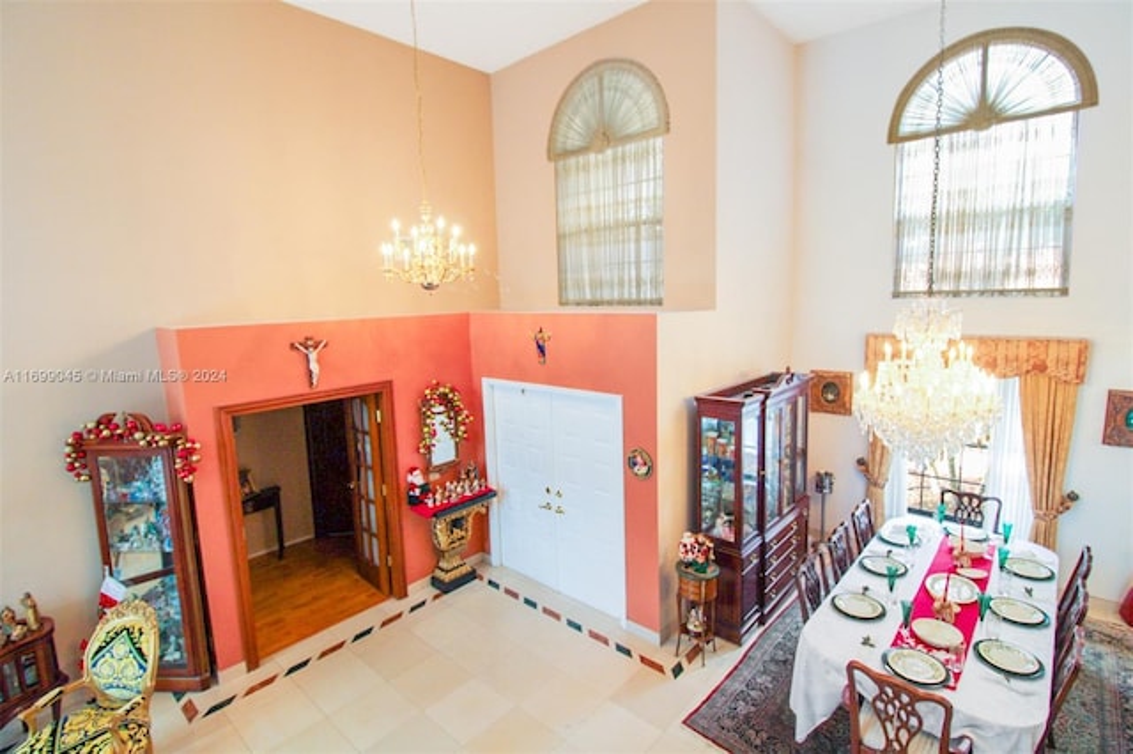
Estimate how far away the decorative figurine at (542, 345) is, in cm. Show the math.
Opposite edges: (543, 327), (539, 363)
Real span ≈ 37.3 cm
Apparent span = √((543 - 539)² + (363 - 327)²) = 36 px
Focal length ≈ 580 px
Distance = focal length · real span / apparent span = 580 · 37.3 / 36 = 600.9 cm
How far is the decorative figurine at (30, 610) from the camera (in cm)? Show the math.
Opposite edges: (26, 591), (35, 630)
Real span ≈ 31.1 cm
Apparent span = √((35 - 26)² + (630 - 591)²) = 40 px
Distance = focal length · real span / apparent span = 580 · 31.1 / 40 = 450.9 cm
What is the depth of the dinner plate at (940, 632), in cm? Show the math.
Opposite edges: (910, 626), (963, 641)
Real span ≈ 37.8 cm
Apparent span = √((963 - 910)² + (641 - 626)²) = 55 px
Distance = focal length · real span / apparent span = 580 · 37.8 / 55 = 398.6 cm
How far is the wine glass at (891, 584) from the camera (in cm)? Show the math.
Opposite edges: (892, 564), (892, 604)
Real span ≈ 30.7 cm
Apparent span = 604 - 564 = 40 px
Distance = focal length · real span / apparent span = 580 · 30.7 / 40 = 445.1 cm
